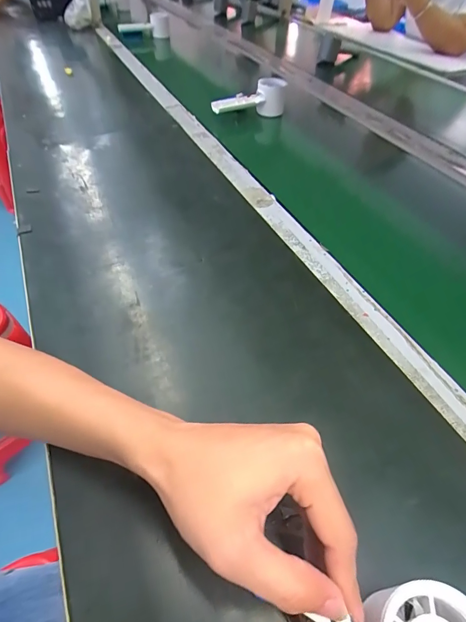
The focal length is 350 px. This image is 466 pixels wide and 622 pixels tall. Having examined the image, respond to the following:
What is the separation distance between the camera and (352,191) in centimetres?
95.6

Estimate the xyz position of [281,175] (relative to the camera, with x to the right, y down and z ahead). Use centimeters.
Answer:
(12.5, -34.7, 89.9)

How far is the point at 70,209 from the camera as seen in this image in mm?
477

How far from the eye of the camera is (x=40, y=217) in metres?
0.473

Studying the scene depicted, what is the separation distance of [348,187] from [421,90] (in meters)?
0.598

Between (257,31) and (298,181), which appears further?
(257,31)

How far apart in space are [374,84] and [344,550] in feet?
4.854

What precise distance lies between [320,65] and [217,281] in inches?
35.30

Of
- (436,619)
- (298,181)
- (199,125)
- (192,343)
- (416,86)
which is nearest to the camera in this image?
(436,619)

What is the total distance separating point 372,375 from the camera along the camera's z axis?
0.328 metres

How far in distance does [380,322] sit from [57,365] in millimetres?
306

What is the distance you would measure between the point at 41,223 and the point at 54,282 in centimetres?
11.7

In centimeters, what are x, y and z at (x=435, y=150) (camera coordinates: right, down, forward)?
(36.0, -28.6, 62.7)

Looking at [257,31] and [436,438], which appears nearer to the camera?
[436,438]

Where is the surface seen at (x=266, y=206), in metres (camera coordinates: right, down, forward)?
(0.048, -0.149, 0.501)

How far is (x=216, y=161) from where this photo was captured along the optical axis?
22.42 inches

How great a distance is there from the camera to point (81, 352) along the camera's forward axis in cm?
33.4

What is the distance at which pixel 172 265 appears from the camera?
0.416 metres

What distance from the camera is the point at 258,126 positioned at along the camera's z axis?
29.64 inches

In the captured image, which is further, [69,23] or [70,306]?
[69,23]

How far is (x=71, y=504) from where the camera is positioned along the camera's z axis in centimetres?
25.0

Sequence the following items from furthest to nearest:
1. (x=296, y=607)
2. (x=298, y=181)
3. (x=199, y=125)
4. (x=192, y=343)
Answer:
1. (x=298, y=181)
2. (x=199, y=125)
3. (x=192, y=343)
4. (x=296, y=607)

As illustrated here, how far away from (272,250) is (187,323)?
14.8cm
